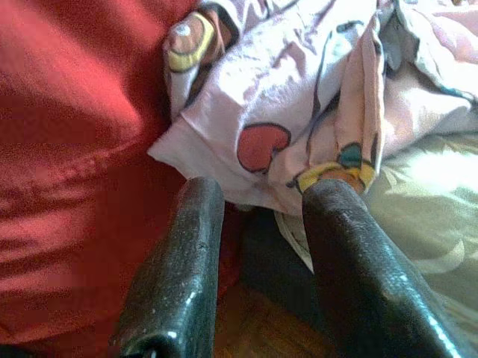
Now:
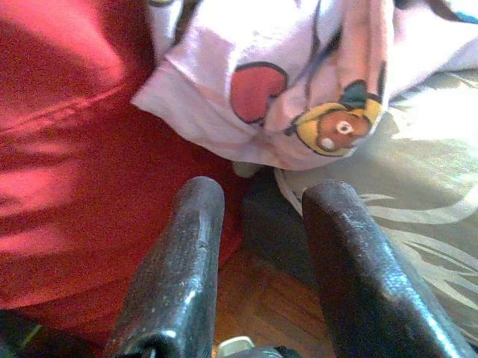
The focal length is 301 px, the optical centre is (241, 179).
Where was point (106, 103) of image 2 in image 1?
[124, 154]
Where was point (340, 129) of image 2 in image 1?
hidden
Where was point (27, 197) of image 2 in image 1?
[46, 238]
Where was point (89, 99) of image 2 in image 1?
[110, 151]
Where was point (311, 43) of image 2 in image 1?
[311, 106]
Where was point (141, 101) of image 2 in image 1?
[156, 152]
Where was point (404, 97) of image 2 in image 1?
[395, 156]
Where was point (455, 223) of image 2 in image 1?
[443, 274]
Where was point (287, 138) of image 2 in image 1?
[288, 189]
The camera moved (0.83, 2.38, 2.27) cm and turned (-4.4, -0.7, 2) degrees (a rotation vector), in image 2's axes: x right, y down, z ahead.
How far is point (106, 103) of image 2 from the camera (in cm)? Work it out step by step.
Same point in image 1: (124, 154)
Lens distortion: small
Corrected for the turn = (124, 154) rotated by (4.4, 0.7, -2) degrees = (126, 135)
Shift in y = 135 - 103 = 32 px
Pixels from centre = 135 - 179 = -44 px
Depth = (focal length · move down - pixels from centre · move ahead) / shift = (301 · 2.38 - (-44) · 2.27) / 32 = (716.38 - (-99.88)) / 32 = 816.26 / 32 = 25.5 cm
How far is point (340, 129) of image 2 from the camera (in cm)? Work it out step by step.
Same point in image 1: hidden, so can't triangulate
Depth ≈ 23.3 cm
